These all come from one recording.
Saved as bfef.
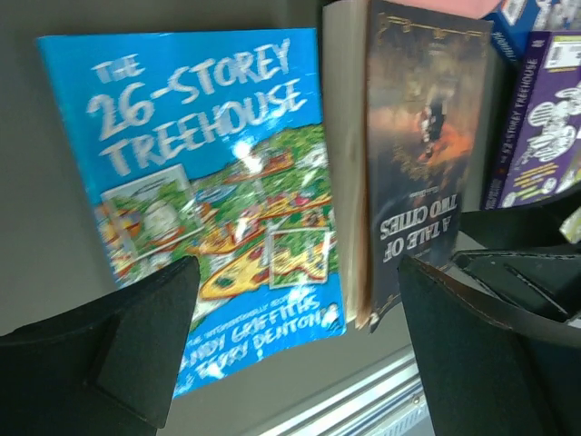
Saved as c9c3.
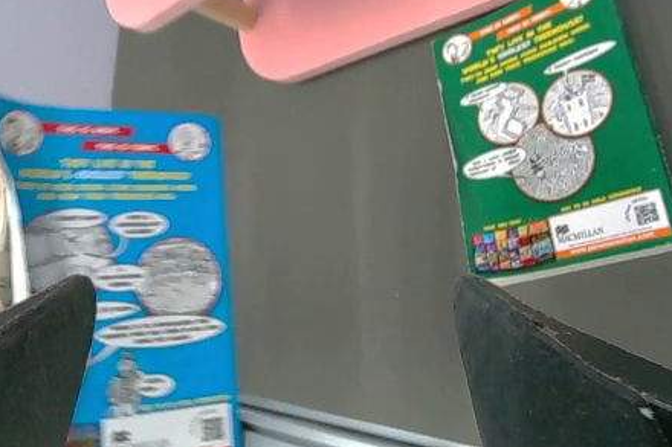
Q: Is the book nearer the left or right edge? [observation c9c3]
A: right
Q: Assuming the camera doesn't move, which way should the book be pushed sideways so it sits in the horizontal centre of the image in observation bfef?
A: right
